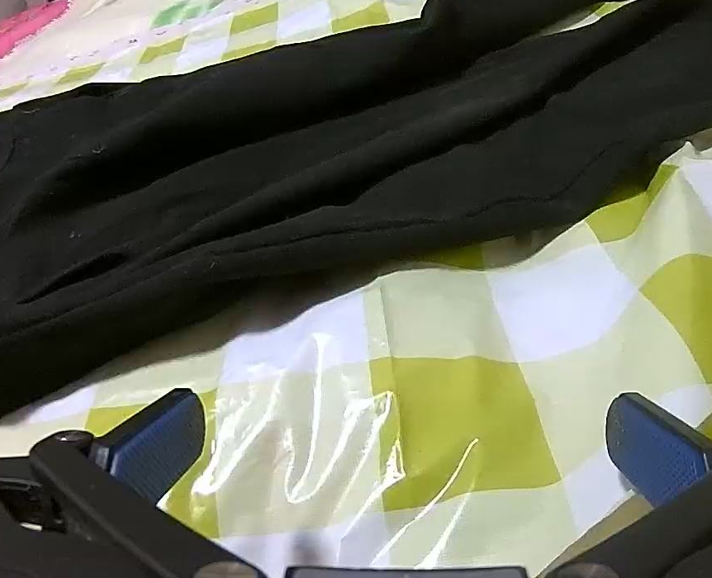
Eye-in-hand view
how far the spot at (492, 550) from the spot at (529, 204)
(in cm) Roughly 16.1cm.
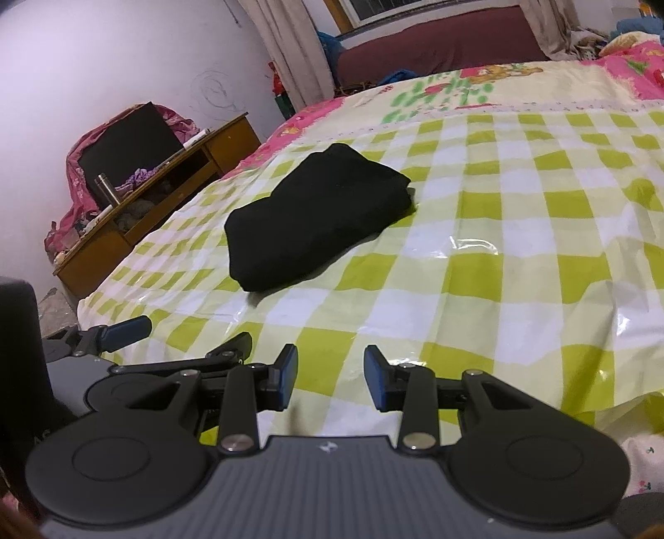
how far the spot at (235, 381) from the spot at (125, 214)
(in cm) Roughly 147.3cm.
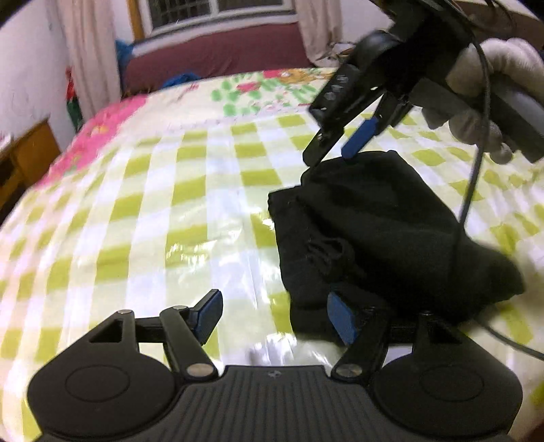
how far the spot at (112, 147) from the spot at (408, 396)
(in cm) Roughly 79.0cm.
